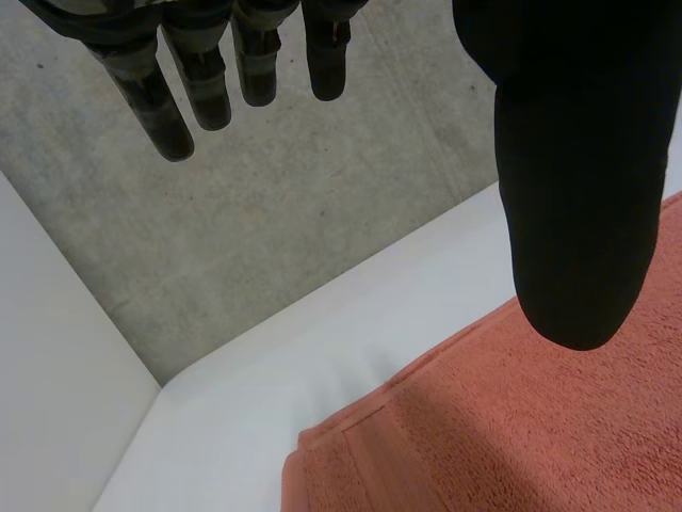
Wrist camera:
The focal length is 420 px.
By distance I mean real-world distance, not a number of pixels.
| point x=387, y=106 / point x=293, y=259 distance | 280 mm. |
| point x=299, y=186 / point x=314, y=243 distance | 93 mm. |
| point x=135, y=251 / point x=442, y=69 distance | 548 mm. |
